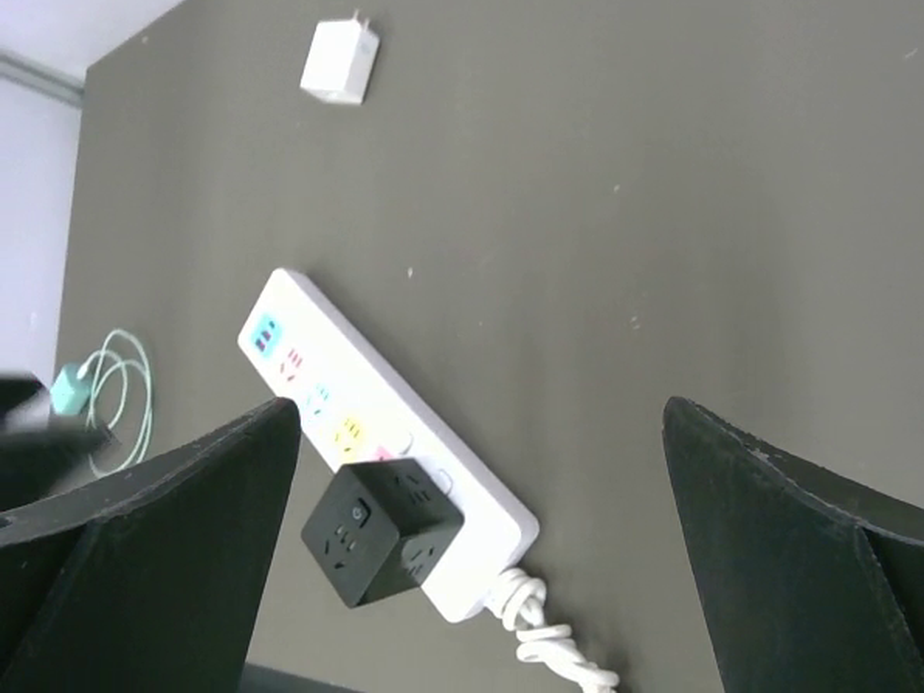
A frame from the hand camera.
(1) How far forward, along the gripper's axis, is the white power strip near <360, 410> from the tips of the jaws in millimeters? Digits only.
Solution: 149
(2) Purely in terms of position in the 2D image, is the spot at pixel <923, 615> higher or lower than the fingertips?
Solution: Lower
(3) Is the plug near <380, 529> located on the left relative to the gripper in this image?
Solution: Yes
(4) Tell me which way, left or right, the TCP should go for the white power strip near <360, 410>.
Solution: left
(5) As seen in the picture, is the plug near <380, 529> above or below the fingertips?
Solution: Below
